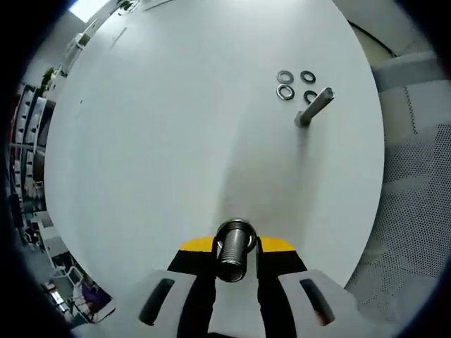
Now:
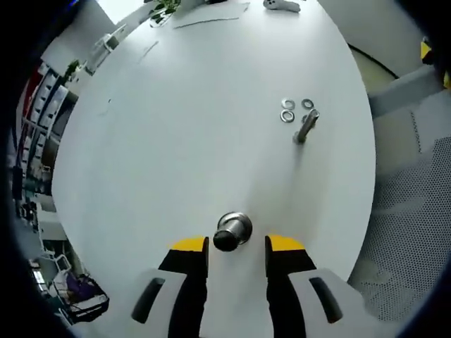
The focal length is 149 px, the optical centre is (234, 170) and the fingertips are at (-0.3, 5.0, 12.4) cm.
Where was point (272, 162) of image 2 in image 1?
[272, 150]
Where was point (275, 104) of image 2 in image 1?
[269, 79]
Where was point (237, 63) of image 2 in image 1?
[219, 35]
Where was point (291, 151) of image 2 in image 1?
[293, 136]
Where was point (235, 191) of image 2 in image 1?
[232, 185]
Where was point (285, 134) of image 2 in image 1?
[285, 114]
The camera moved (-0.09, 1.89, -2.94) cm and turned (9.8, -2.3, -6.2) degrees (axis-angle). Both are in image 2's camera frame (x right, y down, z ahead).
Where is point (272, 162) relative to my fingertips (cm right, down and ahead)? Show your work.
Same point in image 1: (272, 150)
Lens distortion: small
Without the rotation = (272, 150) rotated by (-9.8, 2.3, 6.2) degrees = (279, 180)
Disparity in y = 180 − 162 = 18 px
Pixels from centre = 180 − 170 = 10 px
Depth = (focal length × move down − pixels from centre × move ahead) / disparity = (149 × 1.89 − 10 × (-2.94)) / 18 = (281.61 − (-29.4)) / 18 = 311.01 / 18 = 17.3 cm
Right of the camera = (x − centre x) × depth / focal length = (272 − 234) × 17.3 / 149 = 4.4 cm
Down from the camera = (y − centre y) × depth / focal length = (162 − 170) × 17.3 / 149 = -0.9 cm
Offset = (right, down, depth) − fingertips = (4.4, -0.9, 17.3) − (-0.3, 5.0, 12.4) = (4.7, -5.9, 4.9) cm
Between the fingers? no
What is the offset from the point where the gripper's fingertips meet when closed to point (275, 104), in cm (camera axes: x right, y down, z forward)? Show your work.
Same point in image 1: (269, 79)
Lens distortion: too large to triangulate
Depth ≈ 18.5 cm
Right of the camera ≈ 5.6 cm
Down from the camera ≈ -9.1 cm
Offset = (right, down, depth) − fingertips = (5.6, -9.1, 18.5) − (-0.3, 5.0, 12.4) = (5.9, -14.1, 6.1) cm
Between the fingers? no
